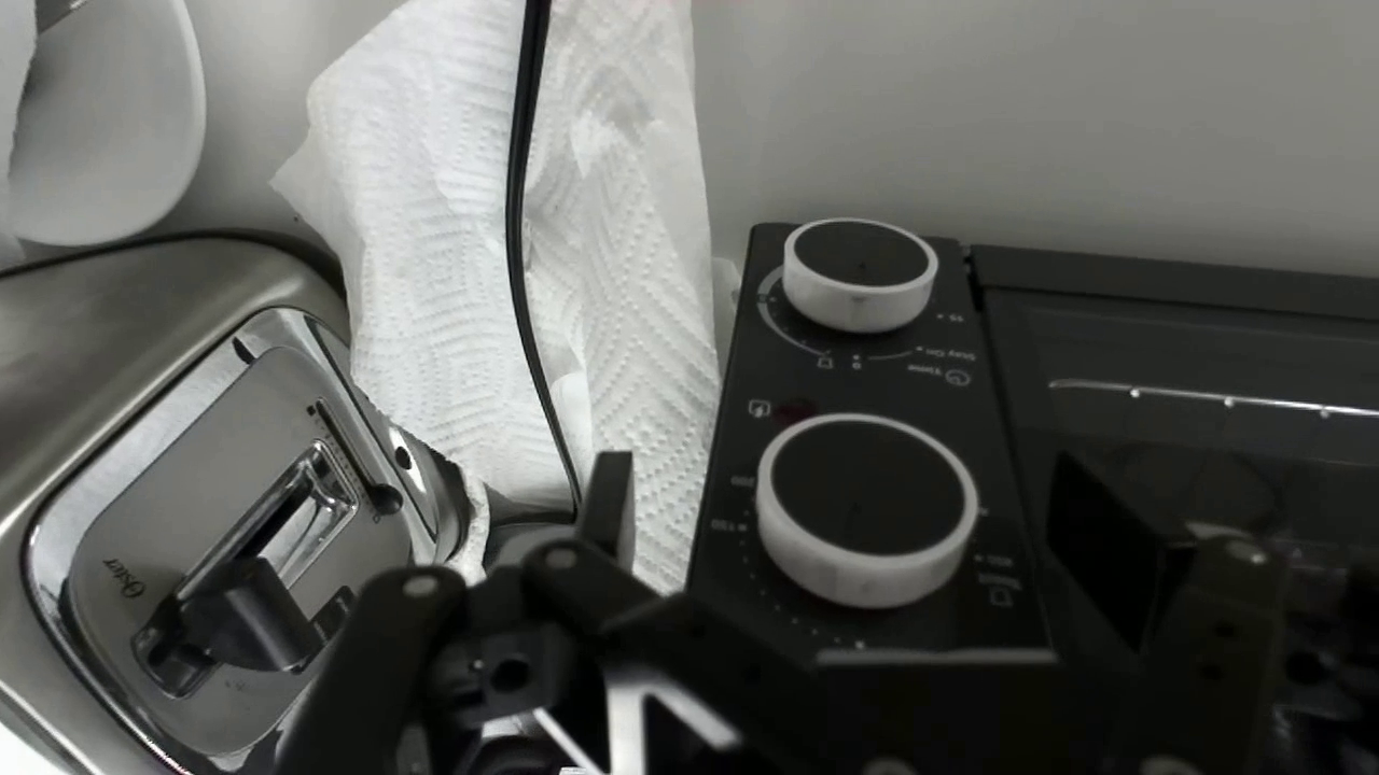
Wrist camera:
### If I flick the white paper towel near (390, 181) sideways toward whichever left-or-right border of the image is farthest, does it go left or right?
right

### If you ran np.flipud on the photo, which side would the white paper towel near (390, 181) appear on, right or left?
left

